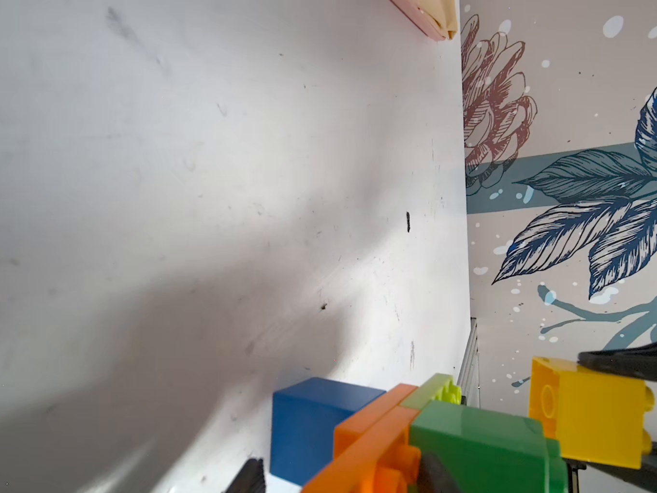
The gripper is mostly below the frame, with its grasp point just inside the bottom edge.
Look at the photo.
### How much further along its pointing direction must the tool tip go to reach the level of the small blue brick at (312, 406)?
About 3.2 centimetres along the axis.

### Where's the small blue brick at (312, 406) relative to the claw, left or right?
Left, no doubt.

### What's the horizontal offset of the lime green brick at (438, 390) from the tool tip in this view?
Should be 4.5 centimetres to the right.

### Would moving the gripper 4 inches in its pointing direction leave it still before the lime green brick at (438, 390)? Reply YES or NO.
NO

